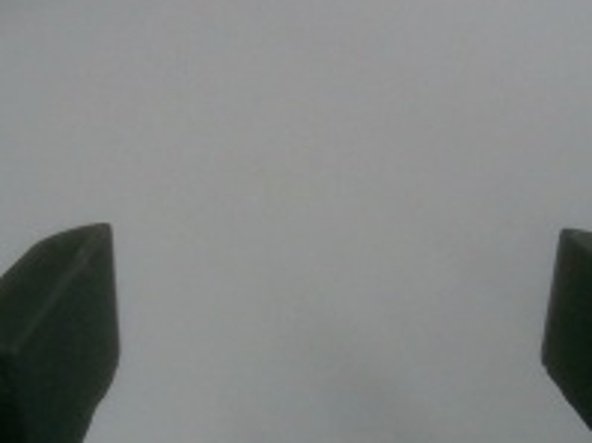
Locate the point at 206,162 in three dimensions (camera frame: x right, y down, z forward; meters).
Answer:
(-0.037, -0.024, 0.264)

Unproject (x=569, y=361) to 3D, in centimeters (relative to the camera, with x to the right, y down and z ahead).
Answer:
(3.9, 2.0, 9.4)

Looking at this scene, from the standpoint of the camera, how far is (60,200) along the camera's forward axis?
0.838ft

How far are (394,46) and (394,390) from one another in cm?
17.0

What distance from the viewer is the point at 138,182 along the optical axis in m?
0.26

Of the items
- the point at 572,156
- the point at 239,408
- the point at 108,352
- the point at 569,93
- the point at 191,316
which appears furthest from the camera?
the point at 569,93

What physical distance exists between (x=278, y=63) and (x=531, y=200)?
12.9 cm

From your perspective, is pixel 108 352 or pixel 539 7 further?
pixel 539 7

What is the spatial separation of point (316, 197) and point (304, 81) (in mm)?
68

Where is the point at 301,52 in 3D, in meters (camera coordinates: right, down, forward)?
(0.003, -0.080, 0.306)

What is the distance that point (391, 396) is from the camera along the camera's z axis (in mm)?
199

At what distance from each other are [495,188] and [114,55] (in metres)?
0.19

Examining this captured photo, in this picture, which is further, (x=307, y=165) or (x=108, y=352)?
(x=307, y=165)

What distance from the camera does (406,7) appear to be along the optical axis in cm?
32.3

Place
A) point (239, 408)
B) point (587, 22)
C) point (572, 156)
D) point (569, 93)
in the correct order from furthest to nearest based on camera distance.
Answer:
point (587, 22) > point (569, 93) > point (572, 156) > point (239, 408)

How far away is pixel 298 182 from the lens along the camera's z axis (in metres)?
0.26

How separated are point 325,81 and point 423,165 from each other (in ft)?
0.21

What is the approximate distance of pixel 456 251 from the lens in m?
0.23

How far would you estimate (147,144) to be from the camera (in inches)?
10.73

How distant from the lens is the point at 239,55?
306 mm

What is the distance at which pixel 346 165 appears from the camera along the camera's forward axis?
0.26 metres

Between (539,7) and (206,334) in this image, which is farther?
(539,7)

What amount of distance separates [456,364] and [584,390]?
11.7 cm
